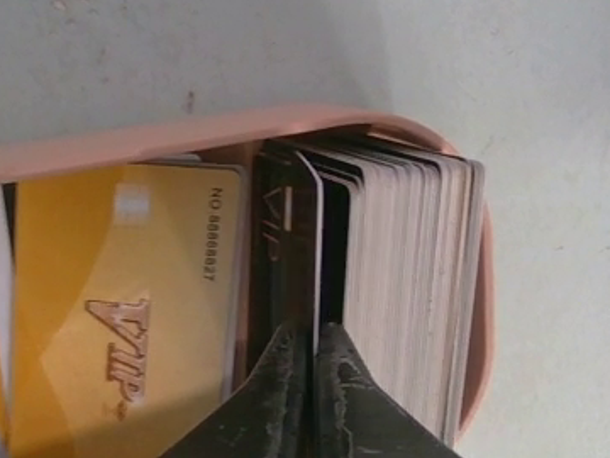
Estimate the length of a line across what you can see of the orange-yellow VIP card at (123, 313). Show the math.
Actual span ≈ 5.5 cm
Edge pixels: (13, 311), (234, 316)
Span in the image = √((234 - 13)² + (316 - 311)²) = 221 px
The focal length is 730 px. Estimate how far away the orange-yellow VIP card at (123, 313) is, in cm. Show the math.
Distance = focal length × actual span / span in the image = 730 × 5.5 / 221 = 18.2 cm
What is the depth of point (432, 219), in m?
0.157
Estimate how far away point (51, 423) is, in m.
0.184
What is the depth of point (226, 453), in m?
0.081
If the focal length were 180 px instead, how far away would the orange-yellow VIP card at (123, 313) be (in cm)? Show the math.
Distance = focal length × actual span / span in the image = 180 × 5.5 / 221 = 4.5 cm
